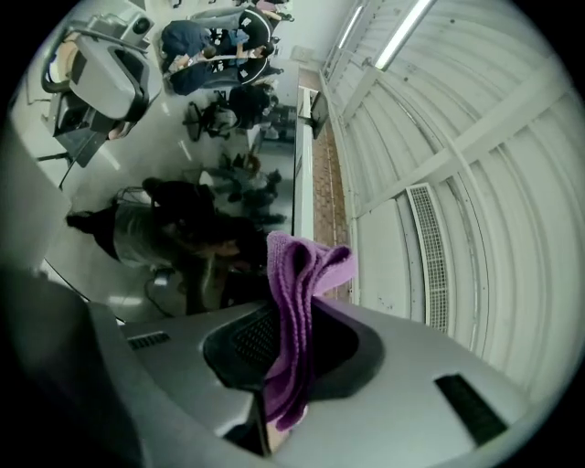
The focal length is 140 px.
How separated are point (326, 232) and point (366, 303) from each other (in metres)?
0.73

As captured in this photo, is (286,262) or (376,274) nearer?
(286,262)

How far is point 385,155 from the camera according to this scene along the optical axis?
1.33m

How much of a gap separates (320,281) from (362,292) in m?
1.24

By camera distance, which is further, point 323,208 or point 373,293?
point 323,208

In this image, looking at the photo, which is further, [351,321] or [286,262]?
[286,262]

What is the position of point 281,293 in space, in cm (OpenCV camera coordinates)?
(-1.0, 4.2, 8.7)

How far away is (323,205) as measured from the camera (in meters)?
1.40

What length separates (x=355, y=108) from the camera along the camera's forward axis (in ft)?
5.98

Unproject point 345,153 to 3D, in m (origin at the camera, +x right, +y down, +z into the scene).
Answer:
(0.643, -1.019, 1.617)

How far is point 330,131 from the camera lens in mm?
1878

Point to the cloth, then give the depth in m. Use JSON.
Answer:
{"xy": [298, 292], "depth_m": 0.086}

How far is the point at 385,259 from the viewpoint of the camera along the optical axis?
91.3 centimetres

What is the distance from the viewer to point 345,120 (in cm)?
206.9

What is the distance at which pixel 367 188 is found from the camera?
162.4 centimetres

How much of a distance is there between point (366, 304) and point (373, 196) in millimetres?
1205

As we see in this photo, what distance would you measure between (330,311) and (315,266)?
0.03 m

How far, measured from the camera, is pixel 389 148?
125.1cm
